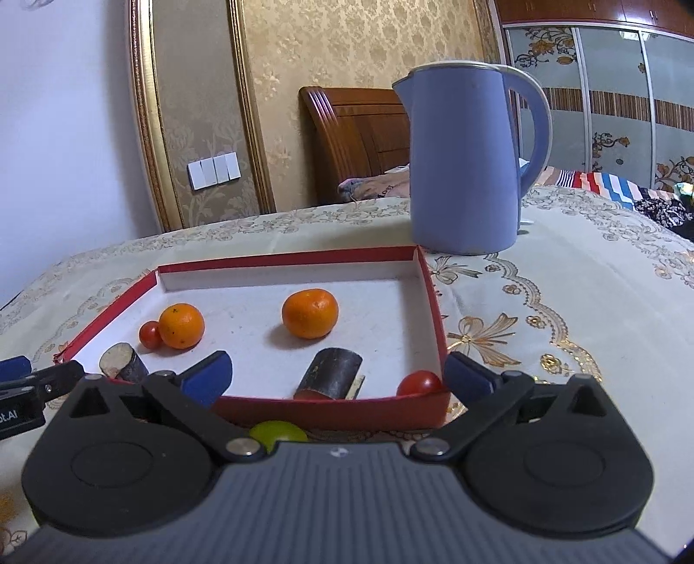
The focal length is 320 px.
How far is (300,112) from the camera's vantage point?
1185 millimetres

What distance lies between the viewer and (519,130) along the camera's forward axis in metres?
2.927

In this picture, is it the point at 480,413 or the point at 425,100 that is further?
the point at 425,100

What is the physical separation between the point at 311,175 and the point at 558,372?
1243 mm

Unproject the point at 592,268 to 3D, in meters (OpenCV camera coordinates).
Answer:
(0.294, -0.008, 0.290)

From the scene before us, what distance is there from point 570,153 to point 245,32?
3256 millimetres

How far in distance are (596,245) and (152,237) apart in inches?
33.97

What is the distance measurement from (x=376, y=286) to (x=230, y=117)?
3.077 feet

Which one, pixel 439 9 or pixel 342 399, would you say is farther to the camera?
pixel 439 9

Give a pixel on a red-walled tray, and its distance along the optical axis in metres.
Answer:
(329, 410), 0.161 metres

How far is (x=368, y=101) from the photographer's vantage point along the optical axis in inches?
52.18

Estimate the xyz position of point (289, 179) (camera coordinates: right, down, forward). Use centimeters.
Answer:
(-19.7, -37.6, 122.3)

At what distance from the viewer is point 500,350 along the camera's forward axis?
0.214 meters

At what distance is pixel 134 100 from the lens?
2.385 feet

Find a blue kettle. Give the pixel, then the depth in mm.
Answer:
(469, 160), 335 mm

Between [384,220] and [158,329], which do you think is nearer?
[158,329]

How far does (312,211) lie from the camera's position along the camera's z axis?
635 millimetres

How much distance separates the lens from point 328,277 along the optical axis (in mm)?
340

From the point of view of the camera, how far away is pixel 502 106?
31.5 centimetres
